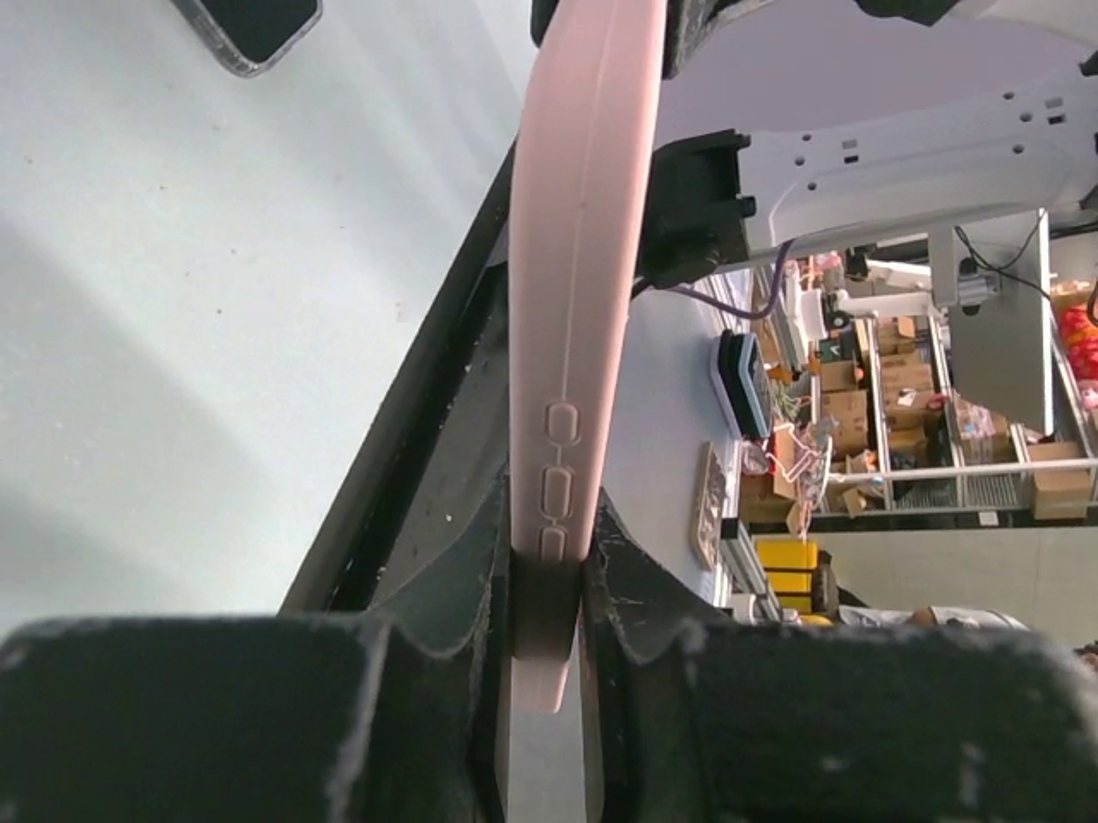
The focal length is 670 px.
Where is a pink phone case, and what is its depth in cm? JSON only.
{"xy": [592, 95], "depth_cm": 6.3}
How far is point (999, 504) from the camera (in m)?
4.072
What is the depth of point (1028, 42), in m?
0.496
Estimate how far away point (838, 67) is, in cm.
62.0
